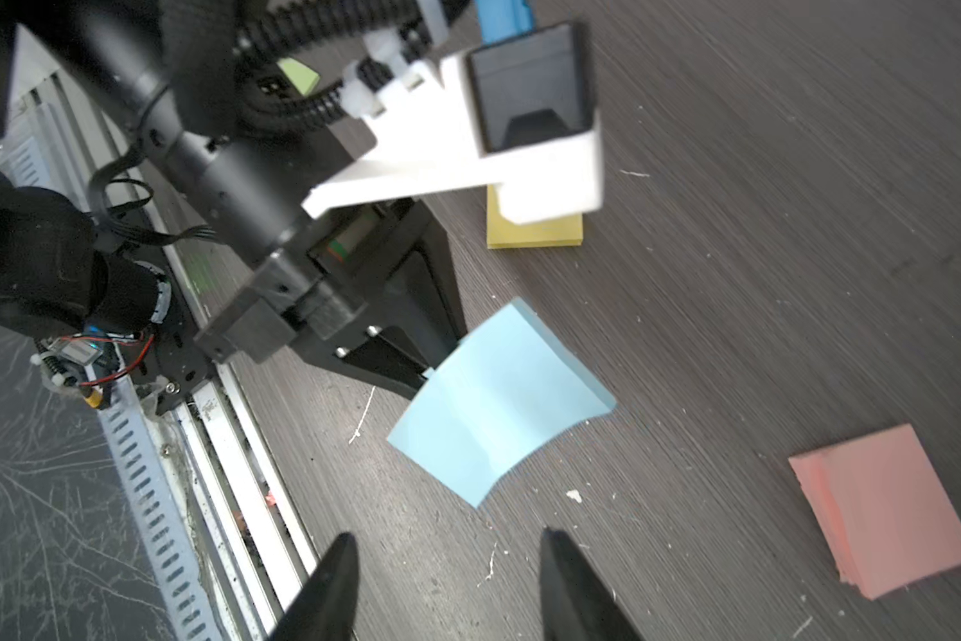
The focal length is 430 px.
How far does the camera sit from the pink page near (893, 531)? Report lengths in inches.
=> 10.4
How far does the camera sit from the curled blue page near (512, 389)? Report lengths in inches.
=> 6.2
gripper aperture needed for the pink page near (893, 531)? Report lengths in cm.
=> 7.8
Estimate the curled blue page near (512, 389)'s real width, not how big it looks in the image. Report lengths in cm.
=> 4.5
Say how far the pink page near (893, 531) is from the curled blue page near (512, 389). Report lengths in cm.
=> 28.8
